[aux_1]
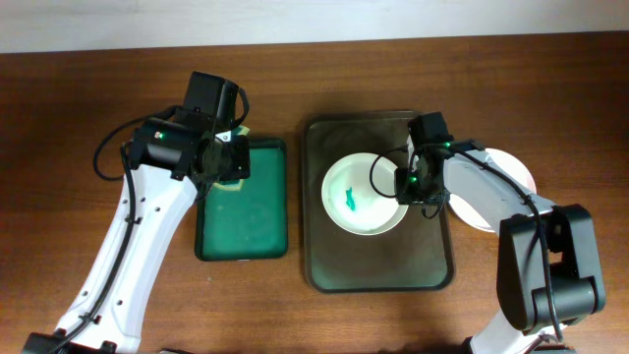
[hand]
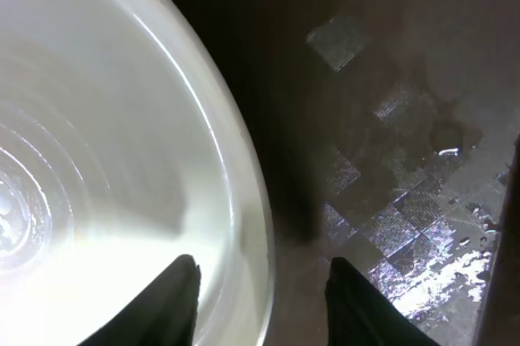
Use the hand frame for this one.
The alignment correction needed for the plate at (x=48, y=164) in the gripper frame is 6 cm to the left and 2 cm up.
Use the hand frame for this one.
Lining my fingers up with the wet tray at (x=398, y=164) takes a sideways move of 4 cm to the right.
